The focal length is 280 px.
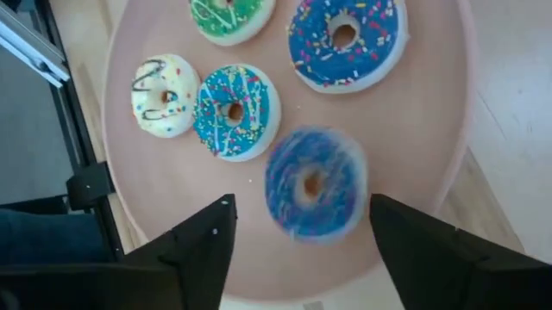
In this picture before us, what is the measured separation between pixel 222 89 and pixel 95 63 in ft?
0.492

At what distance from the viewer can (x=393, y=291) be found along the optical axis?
0.127 meters

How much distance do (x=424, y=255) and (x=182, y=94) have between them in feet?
0.438

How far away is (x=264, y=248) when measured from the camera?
14.5 cm

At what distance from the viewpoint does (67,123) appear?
0.235 m

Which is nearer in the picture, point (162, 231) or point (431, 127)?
point (431, 127)

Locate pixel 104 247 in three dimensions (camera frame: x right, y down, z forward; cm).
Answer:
(-13.6, 7.2, 22.0)

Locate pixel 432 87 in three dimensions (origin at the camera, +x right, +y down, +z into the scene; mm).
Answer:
(60, -27, 107)

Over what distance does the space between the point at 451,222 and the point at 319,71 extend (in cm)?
8.4

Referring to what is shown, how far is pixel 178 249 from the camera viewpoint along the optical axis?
0.065 metres

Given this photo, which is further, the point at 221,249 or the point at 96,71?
the point at 96,71

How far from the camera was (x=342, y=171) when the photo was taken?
0.370ft

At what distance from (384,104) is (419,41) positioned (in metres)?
0.028

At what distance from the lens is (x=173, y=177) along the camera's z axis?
173 millimetres

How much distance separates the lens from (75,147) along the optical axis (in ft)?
0.748

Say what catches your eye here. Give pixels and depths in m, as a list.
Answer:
- blue sprinkled donut (315,182): 0.118 m
- pink plate (431,164): 0.102 m

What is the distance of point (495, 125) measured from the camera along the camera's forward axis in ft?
0.359

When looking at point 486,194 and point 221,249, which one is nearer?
point 221,249
